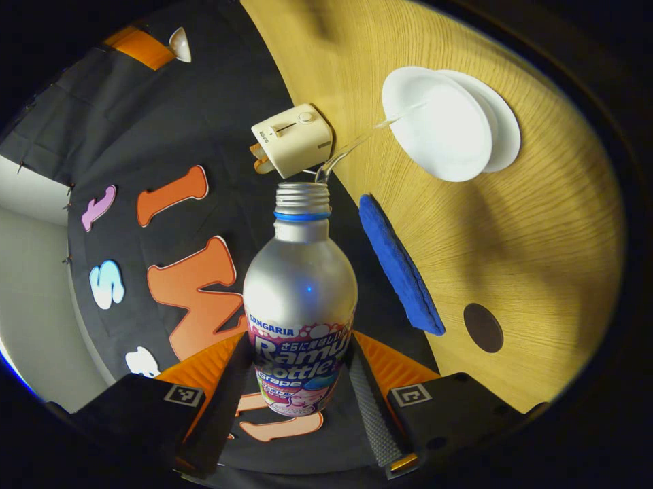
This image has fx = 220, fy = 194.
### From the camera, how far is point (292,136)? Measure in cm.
Roughly 38.3 centimeters.

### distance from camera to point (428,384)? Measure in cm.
The depth is 6.7 centimeters.

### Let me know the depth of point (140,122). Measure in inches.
Somewhere near 15.6 inches.

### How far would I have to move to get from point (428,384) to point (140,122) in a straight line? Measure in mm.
It comes to 887 millimeters.

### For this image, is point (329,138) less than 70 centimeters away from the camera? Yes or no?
Yes.

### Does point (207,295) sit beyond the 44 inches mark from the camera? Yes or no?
No.

